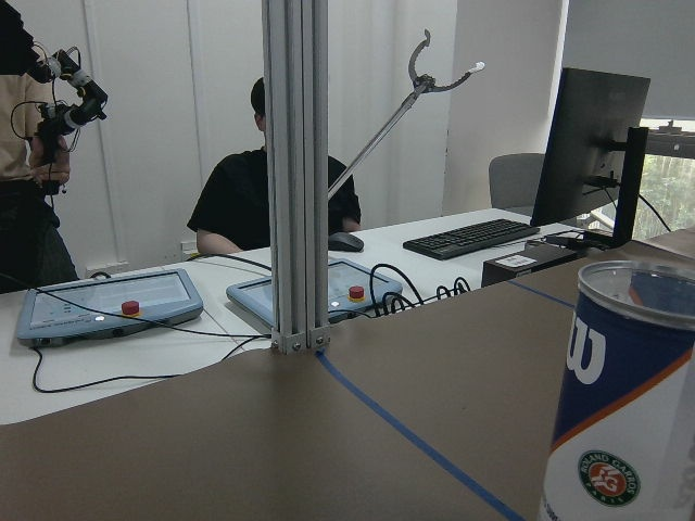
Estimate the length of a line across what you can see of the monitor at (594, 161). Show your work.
Actual size: about 30.7 cm
Opposite edges: (584, 213), (612, 74)
Size in pixels = sqrt((612 - 584)^2 + (213 - 74)^2) = 142 px
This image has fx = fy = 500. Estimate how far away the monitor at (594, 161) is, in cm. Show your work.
Distance = focal length * actual size / size in pixels = 500 * 30.7 / 142 = 108.1 cm
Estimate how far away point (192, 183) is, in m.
2.44
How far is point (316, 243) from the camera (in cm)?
57.9
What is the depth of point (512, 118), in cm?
262.3
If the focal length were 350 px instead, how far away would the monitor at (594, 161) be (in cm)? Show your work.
Distance = focal length * actual size / size in pixels = 350 * 30.7 / 142 = 75.7 cm
